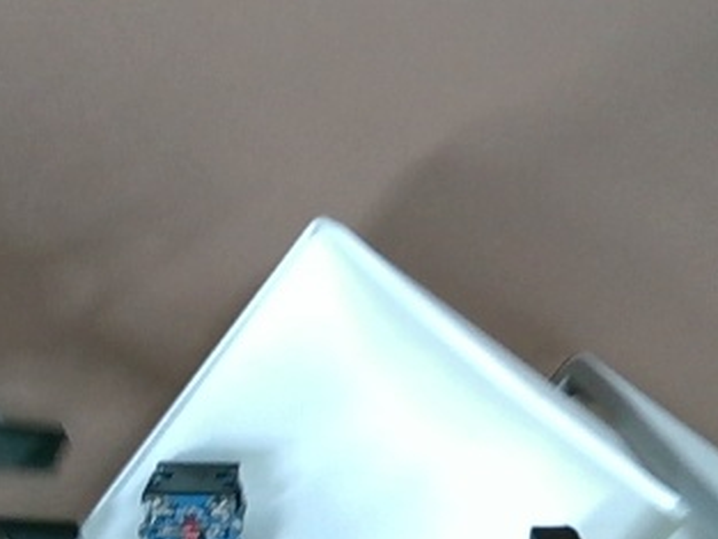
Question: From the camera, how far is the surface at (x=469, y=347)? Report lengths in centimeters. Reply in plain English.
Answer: The range from the camera to the surface at (x=469, y=347) is 29.9 cm.

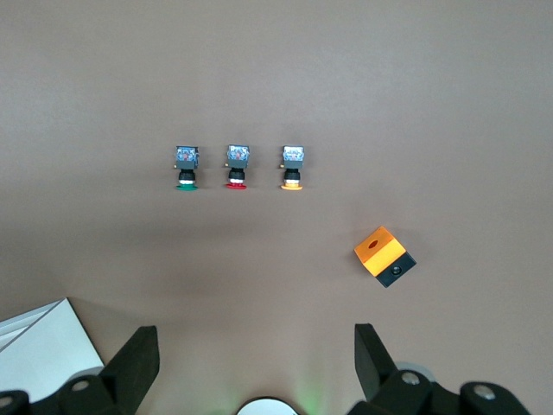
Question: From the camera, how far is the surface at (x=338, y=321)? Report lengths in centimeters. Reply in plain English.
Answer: The range from the camera to the surface at (x=338, y=321) is 69.5 cm.

